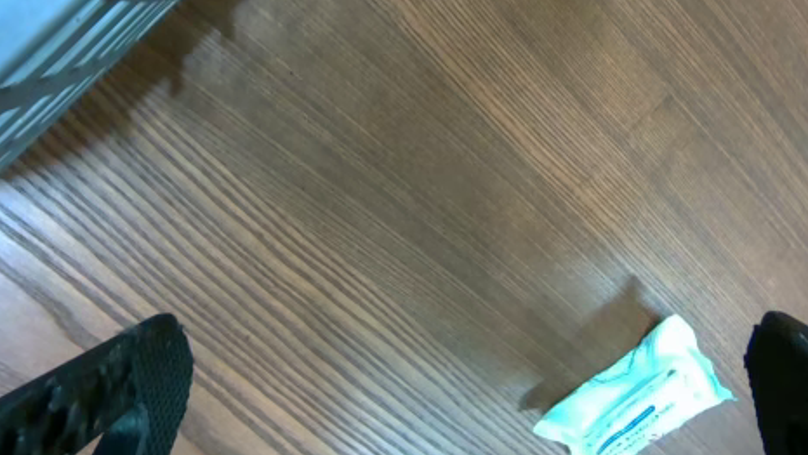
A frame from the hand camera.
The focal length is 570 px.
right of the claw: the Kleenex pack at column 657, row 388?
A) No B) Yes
B
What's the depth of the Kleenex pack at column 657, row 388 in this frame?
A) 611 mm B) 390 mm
B
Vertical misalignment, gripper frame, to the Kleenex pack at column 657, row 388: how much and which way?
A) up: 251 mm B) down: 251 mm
B
